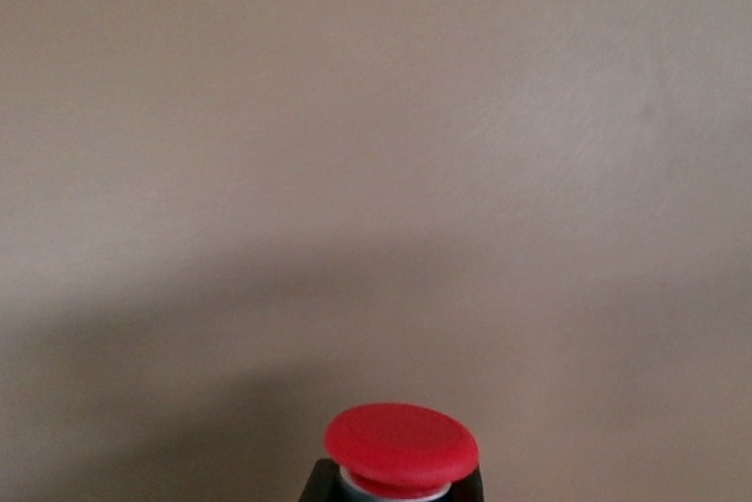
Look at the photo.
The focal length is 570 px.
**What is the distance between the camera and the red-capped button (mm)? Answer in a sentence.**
The depth is 133 millimeters.

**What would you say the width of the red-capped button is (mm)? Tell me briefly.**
Maybe 37 millimeters.

